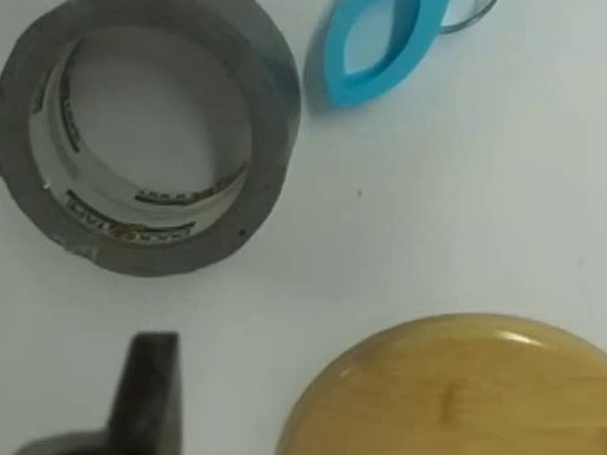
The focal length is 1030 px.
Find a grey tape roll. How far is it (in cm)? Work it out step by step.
Location: (141, 231)
Edges: (12, 48), (281, 182)
Size in pixels = sqrt((281 - 12)^2 + (182 - 48)^2) = 301 px
Real size ≈ 10.0 cm
Depth = focal length * real size / size in pixels = 1030 * 10.0 / 301 = 34.2 cm
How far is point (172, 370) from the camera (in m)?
0.143
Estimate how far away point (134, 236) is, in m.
0.368
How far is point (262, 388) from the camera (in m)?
0.428
